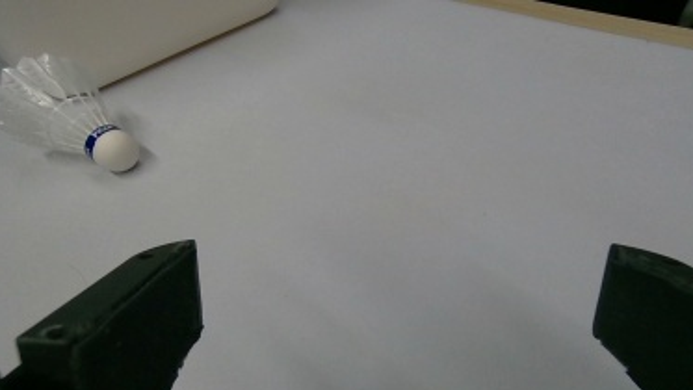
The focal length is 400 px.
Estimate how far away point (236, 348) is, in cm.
16.4
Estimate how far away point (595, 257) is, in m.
0.18
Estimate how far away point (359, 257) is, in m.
0.19
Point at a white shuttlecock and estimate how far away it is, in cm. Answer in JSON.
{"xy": [49, 104], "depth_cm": 23.9}
